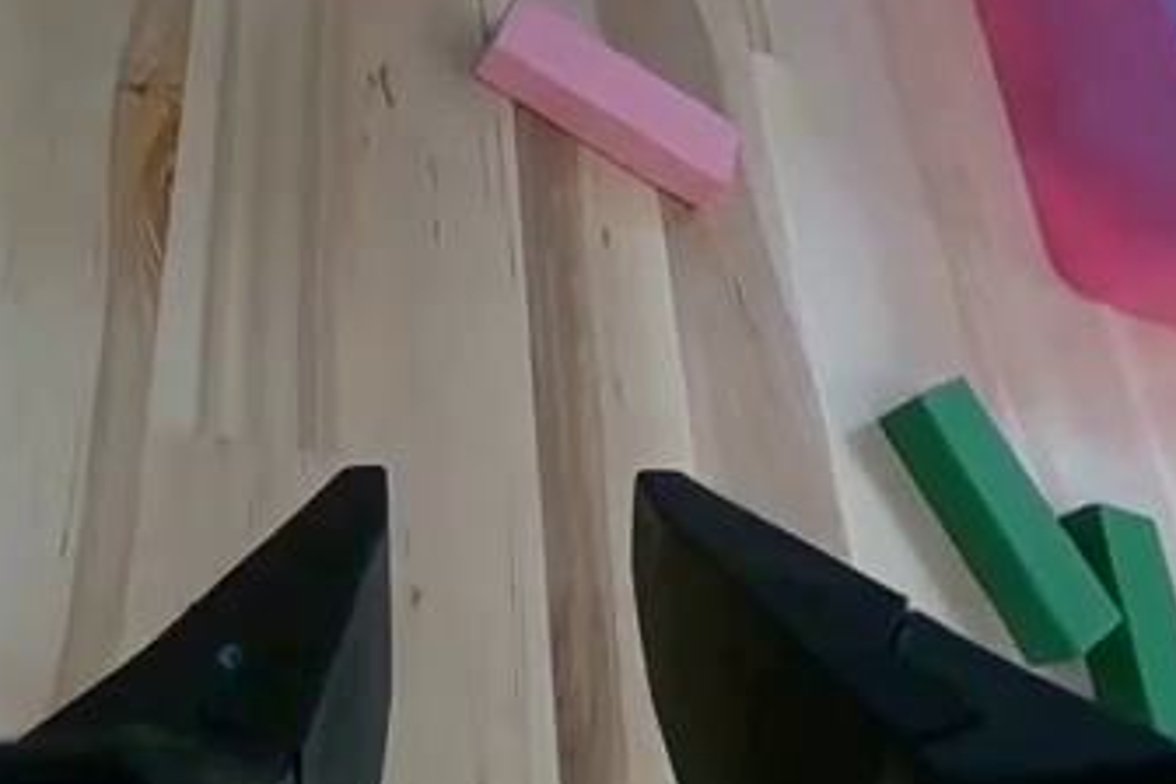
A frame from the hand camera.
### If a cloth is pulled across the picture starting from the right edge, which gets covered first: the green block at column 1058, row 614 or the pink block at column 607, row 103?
the green block

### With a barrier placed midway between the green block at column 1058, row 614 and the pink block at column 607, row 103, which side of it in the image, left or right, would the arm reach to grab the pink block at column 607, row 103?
left

